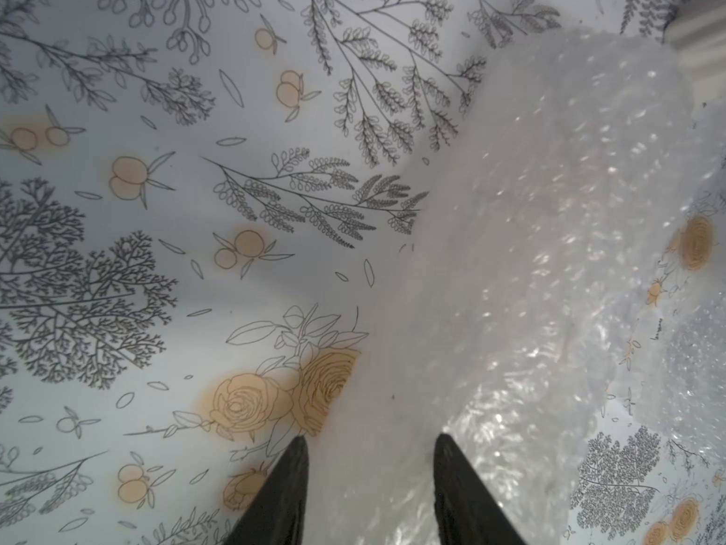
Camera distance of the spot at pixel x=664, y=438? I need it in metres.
0.256 m.

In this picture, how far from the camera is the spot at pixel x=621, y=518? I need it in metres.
0.251 m.

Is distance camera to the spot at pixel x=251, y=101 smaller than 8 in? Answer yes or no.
Yes.

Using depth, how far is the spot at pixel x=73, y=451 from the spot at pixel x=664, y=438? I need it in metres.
0.389 m.

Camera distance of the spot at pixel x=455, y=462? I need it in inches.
3.2 in.

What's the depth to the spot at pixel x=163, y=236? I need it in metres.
0.124 m.

